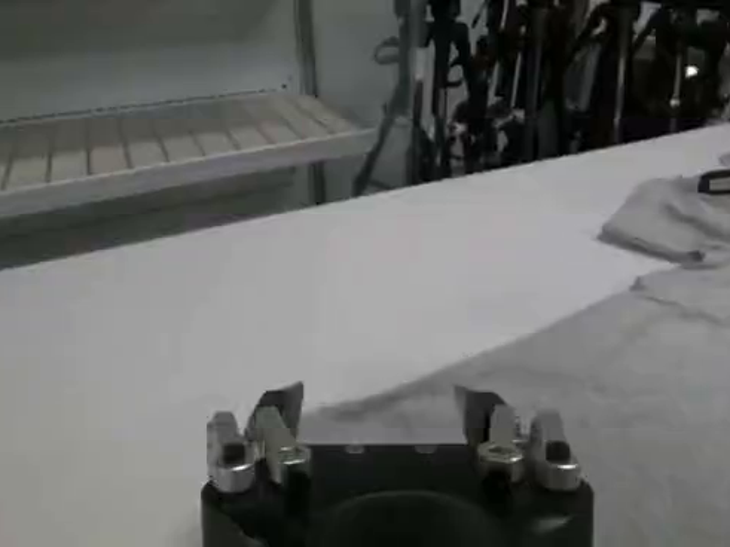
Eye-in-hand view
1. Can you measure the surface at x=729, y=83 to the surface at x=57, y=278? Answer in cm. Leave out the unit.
172.6
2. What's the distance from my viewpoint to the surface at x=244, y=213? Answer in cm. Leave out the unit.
121.4
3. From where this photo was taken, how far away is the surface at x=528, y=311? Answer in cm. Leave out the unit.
35.0
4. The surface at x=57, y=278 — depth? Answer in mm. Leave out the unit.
382
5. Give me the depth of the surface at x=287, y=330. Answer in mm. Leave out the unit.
331
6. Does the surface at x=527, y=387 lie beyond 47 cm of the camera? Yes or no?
No
